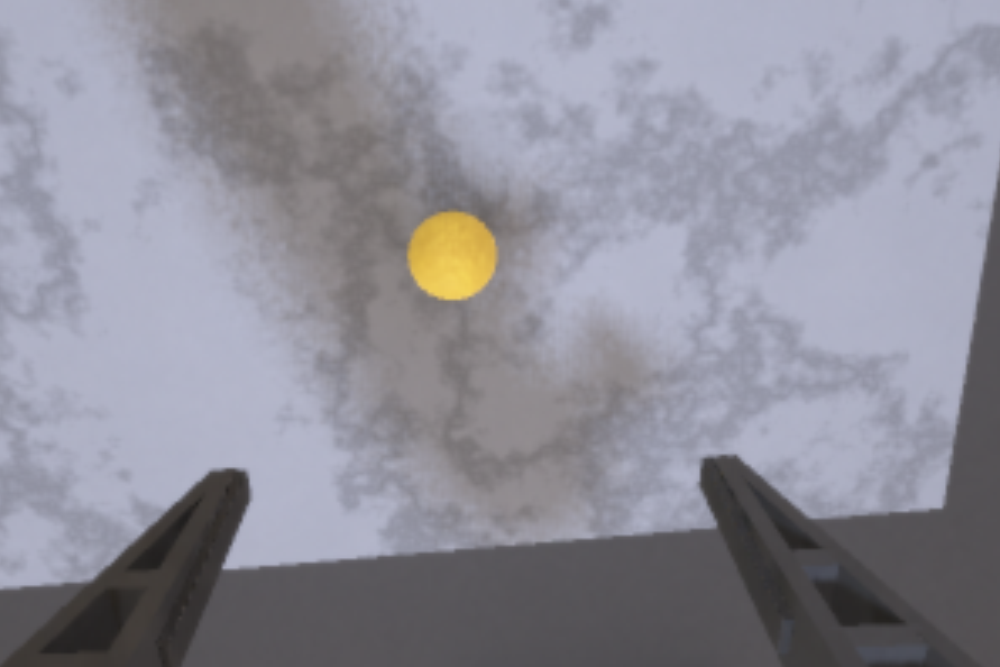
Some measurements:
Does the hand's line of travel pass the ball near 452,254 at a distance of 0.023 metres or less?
no
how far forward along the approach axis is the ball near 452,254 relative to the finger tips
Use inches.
8.3
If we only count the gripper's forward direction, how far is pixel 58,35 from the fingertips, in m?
0.254
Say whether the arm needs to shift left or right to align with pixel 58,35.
left
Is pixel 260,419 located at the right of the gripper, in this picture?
no
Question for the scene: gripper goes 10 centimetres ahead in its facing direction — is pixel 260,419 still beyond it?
yes
